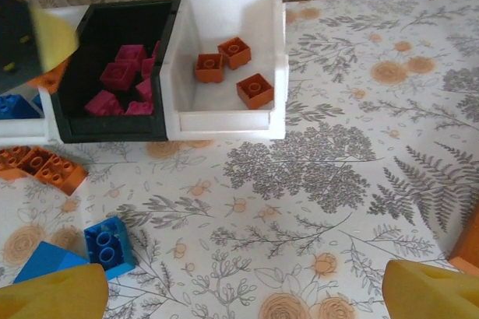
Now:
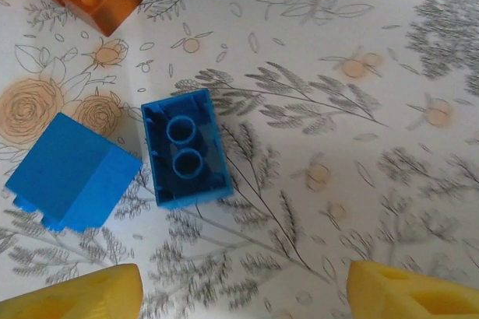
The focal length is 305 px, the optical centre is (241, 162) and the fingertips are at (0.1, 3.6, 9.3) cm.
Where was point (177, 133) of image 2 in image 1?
[101, 240]
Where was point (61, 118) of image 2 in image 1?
[43, 244]
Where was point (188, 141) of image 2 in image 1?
[107, 244]
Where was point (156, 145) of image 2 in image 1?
[91, 248]
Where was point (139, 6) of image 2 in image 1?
[87, 177]
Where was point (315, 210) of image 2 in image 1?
[179, 268]
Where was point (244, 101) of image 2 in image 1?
[142, 218]
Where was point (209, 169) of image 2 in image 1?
[120, 256]
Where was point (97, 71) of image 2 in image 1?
[64, 216]
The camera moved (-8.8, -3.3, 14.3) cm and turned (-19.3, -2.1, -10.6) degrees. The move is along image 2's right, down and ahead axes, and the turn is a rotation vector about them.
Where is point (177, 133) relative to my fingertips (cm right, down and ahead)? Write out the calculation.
Match in image 1: (101, 240)
Lens distortion: small
Corrected for the turn = (101, 240) rotated by (19.3, 2.1, 10.6) degrees = (114, 111)
Shift in x = 114 − 177 = -63 px
Pixels from centre = 114 − 241 = -127 px
Depth = (focal length × move right − pixels from centre × move ahead) ÷ shift = (305 × (-8.8) − (-127) × 14.3) ÷ (-63) = (-2684 − (-1816.1)) ÷ (-63) = -867.9 ÷ (-63) = 13.8 cm
Right of the camera = (x − centre x) × depth ÷ focal length = (177 − 241) × 13.8 ÷ 305 = -2.9 cm
Down from the camera = (y − centre y) × depth ÷ focal length = (133 − 162) × 13.8 ÷ 305 = -1.3 cm
Offset = (right, down, depth) − fingertips = (-2.9, -1.3, 13.8) − (0.1, 3.6, 9.3) = (-3.0, -4.9, 4.5) cm
Is that point where the fingertips would close? no
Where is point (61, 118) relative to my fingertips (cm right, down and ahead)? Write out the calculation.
Match in image 1: (43, 244)
Lens distortion: small, but the point shifts too little to triangulate reliably
Estimated depth ≈ 12.9 cm
Right of the camera = (x − centre x) × depth ÷ focal length = (61 − 241) × 12.9 ÷ 305 = -7.6 cm
Down from the camera = (y − centre y) × depth ÷ focal length = (118 − 162) × 12.9 ÷ 305 = -1.9 cm
Offset = (right, down, depth) − fingertips = (-7.6, -1.9, 12.9) − (0.1, 3.6, 9.3) = (-7.7, -5.5, 3.6) cm
Is that point where the fingertips would close? no
